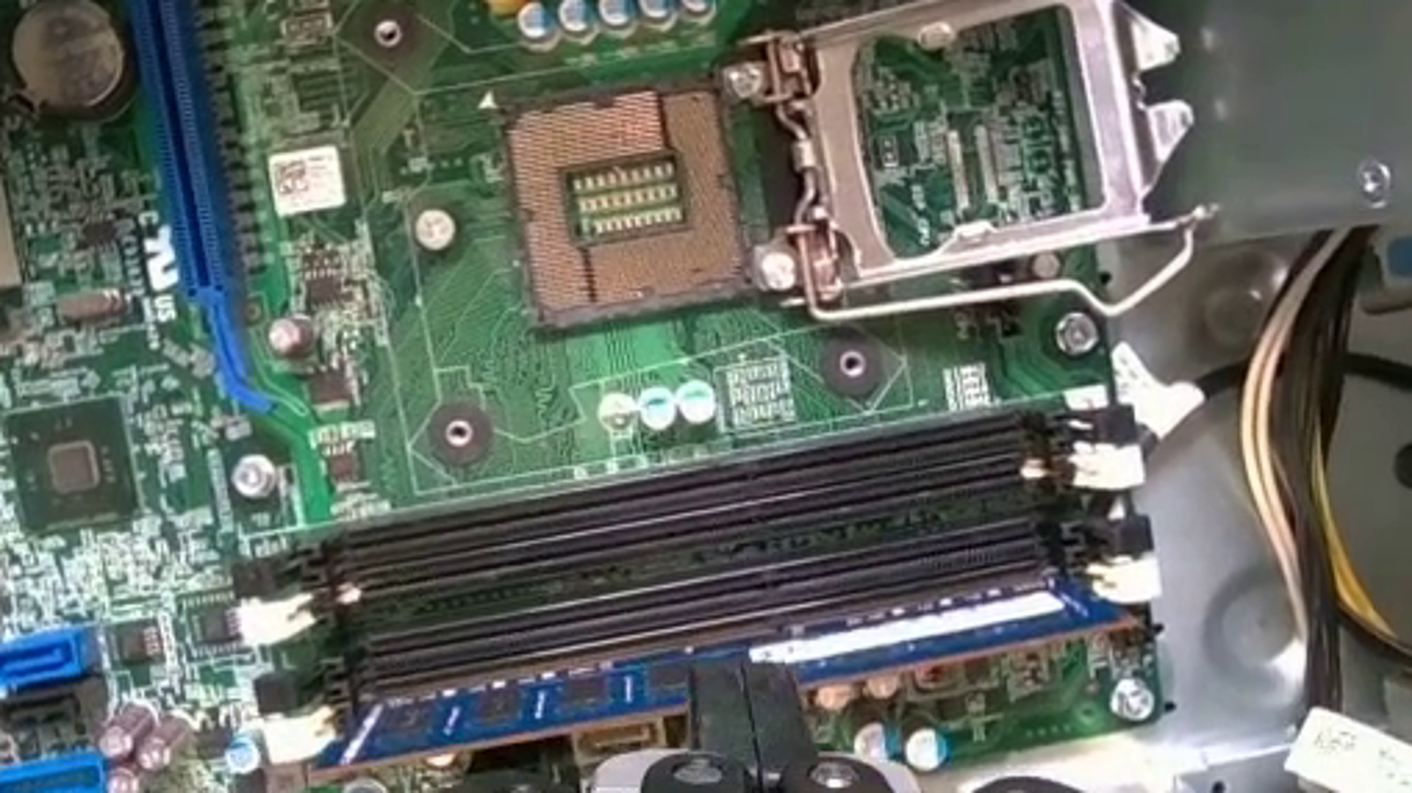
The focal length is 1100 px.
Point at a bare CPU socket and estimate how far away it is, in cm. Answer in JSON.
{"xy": [622, 189], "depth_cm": 20.5}
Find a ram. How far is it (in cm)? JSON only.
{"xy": [484, 722], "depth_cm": 18.1}
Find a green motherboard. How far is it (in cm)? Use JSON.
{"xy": [445, 347], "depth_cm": 20.6}
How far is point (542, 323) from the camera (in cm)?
20.3
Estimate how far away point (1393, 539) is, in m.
0.22
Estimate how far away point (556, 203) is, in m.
0.20
